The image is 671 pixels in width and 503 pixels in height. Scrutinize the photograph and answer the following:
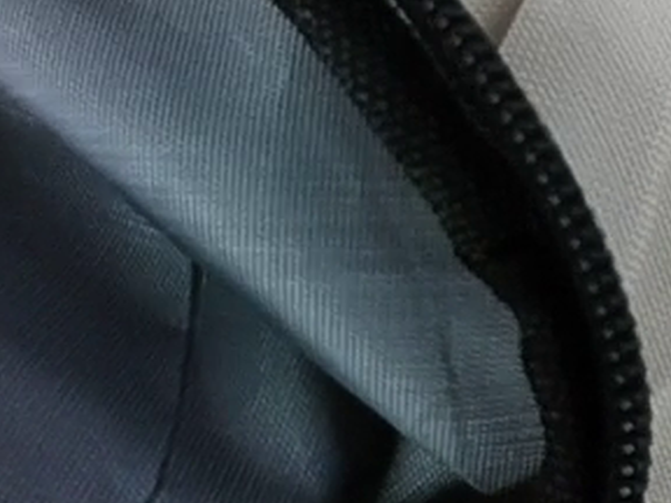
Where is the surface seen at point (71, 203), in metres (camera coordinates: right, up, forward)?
(-0.047, 0.009, 0.138)

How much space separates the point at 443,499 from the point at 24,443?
7.2 centimetres

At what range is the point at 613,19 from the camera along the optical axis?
142 mm

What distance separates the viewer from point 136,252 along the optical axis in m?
0.14

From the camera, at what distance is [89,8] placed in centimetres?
12.0

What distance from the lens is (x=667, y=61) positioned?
0.14m

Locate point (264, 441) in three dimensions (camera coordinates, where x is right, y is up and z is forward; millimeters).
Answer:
(-11, -30, 125)

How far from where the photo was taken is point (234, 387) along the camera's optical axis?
0.418 feet

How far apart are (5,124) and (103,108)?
0.096 ft

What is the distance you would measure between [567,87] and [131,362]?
0.301ft

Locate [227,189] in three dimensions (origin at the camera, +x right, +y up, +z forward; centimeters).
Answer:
(-1.6, 0.9, 12.1)

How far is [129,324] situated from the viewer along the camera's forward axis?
134 millimetres

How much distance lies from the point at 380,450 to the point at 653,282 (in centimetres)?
5.6

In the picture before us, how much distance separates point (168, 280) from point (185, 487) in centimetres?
3.5

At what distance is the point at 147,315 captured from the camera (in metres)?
0.13

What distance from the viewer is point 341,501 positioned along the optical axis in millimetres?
122

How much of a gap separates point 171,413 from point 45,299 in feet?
0.10

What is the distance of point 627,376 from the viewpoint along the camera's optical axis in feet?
0.30
